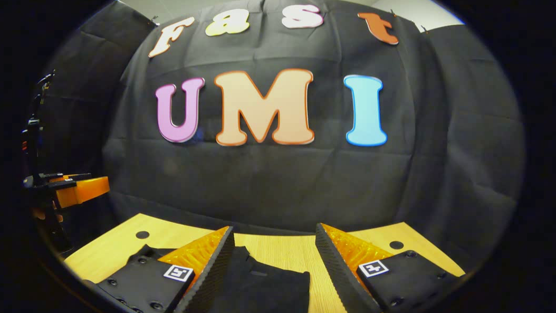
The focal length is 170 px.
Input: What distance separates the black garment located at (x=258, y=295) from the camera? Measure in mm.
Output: 233 millimetres from the camera.
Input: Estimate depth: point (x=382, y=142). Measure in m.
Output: 0.556 metres, roughly.
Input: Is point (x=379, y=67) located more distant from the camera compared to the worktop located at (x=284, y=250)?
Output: Yes.
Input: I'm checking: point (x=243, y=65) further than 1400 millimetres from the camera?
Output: No.
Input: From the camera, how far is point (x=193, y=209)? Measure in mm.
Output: Its depth is about 667 millimetres.
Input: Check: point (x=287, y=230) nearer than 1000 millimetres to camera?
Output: Yes.
